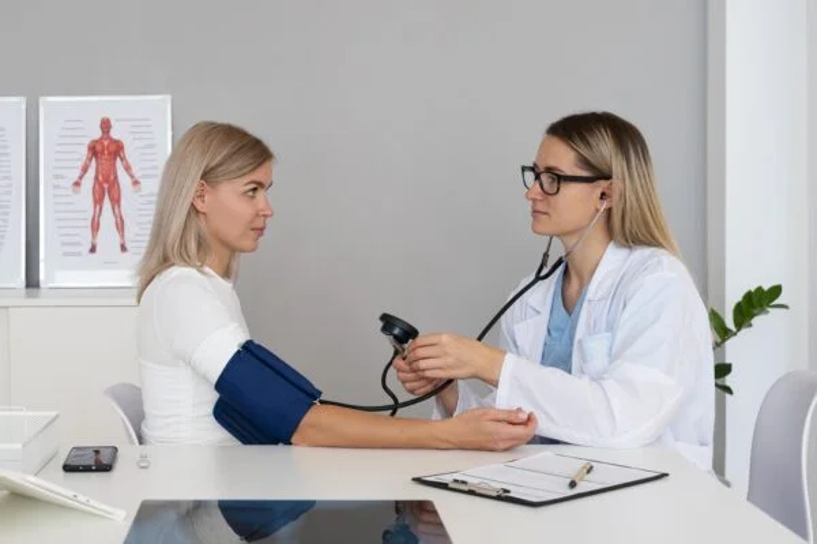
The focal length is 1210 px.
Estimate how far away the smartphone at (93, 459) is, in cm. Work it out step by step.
Edges: (64, 459), (116, 458)
Physical size across the line of sight ≈ 9.3 cm
Size in the image = √((116 − 64)² + (459 − 458)²) = 52 px
Depth = focal length × physical size ÷ size in the image = 1210 × 9.3 ÷ 52 = 216.4 cm
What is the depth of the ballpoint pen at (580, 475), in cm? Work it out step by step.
Edges: (592, 463), (568, 487)
Physical size across the line of sight ≈ 5.7 cm
Size in the image = √((592 − 568)² + (487 − 463)²) = 34 px
Depth = focal length × physical size ÷ size in the image = 1210 × 5.7 ÷ 34 = 202.9 cm
